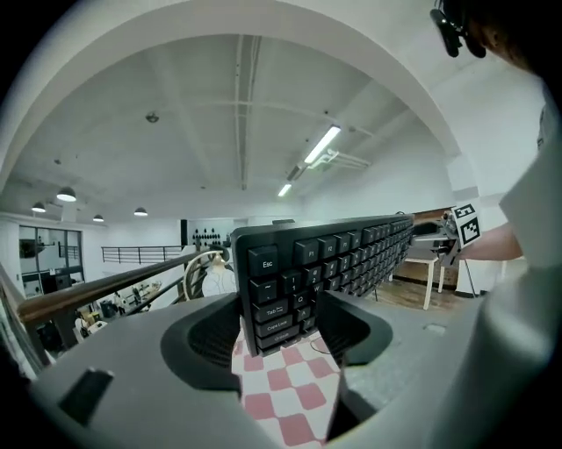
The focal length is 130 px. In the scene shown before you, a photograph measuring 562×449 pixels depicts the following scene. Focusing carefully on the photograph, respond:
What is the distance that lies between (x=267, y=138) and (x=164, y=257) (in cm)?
703.9

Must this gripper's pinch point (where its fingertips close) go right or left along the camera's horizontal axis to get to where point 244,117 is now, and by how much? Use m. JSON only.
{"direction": "left", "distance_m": 0.727}

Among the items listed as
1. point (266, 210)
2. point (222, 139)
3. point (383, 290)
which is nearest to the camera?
point (383, 290)

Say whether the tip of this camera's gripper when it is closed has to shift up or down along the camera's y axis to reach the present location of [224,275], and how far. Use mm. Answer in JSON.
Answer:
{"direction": "down", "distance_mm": 115}

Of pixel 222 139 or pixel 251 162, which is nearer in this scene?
pixel 222 139

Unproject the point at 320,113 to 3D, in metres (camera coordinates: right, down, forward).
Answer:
(0.805, -2.263, 2.152)

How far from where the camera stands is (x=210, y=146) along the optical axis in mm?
3164

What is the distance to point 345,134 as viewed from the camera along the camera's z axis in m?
2.690

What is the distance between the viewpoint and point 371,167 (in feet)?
10.083

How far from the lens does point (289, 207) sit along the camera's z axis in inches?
276.53

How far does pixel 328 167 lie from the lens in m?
3.736

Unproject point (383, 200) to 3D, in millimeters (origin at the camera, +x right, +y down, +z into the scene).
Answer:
(2617, -658, 2867)

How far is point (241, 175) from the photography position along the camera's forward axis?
4986 millimetres

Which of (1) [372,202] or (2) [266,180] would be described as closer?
(1) [372,202]

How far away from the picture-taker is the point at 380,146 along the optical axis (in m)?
2.652

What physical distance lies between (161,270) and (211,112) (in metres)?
2.942

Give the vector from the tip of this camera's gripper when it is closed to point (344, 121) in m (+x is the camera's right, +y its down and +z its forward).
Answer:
(1.386, -2.317, 2.169)

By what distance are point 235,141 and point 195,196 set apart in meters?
4.244

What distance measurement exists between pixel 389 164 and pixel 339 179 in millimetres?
1898

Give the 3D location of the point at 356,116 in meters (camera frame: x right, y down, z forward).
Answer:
(1.594, -2.285, 2.075)

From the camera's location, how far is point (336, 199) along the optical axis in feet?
15.094

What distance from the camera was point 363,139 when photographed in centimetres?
274.8

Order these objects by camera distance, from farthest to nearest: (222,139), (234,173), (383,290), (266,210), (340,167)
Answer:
1. (266,210)
2. (234,173)
3. (340,167)
4. (222,139)
5. (383,290)

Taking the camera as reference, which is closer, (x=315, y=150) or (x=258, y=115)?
(x=258, y=115)

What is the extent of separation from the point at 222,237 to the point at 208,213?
2.116 meters

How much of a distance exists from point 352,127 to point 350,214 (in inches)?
104.18

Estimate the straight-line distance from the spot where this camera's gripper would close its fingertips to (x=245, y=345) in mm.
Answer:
603
